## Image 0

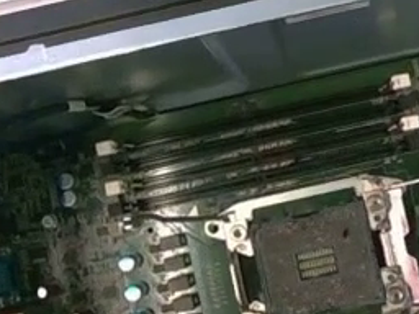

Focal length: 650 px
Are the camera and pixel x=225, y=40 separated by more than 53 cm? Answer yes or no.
No
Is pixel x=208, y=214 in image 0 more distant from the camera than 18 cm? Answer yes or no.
Yes
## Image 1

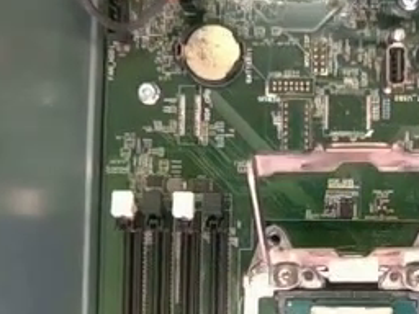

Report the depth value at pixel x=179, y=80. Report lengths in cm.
24.2 cm
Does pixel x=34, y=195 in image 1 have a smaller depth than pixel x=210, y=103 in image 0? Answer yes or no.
Yes
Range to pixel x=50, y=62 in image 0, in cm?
19.4 cm
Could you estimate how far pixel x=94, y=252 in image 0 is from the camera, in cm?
34.4 cm
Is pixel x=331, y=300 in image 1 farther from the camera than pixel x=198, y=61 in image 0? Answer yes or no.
No
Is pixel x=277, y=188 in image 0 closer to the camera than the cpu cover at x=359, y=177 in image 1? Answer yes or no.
No
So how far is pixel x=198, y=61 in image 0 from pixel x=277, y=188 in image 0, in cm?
9.1 cm
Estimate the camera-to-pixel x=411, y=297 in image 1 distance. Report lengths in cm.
21.8 cm
